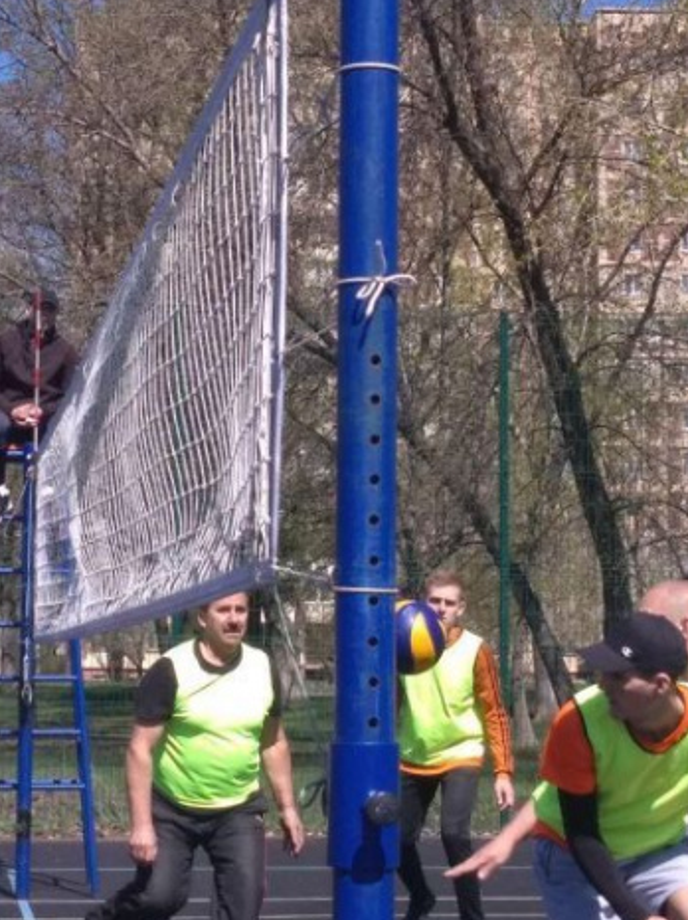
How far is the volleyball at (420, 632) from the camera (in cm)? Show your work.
Endpoints: (418, 599), (418, 674)
Physical size ~ 27.3 cm
Size in the image = 674 - 599 = 75 px
Focal length ~ 1970 px
Distance = focal length * physical size / size in the image = 1970 * 27.3 / 75 = 717.1 cm
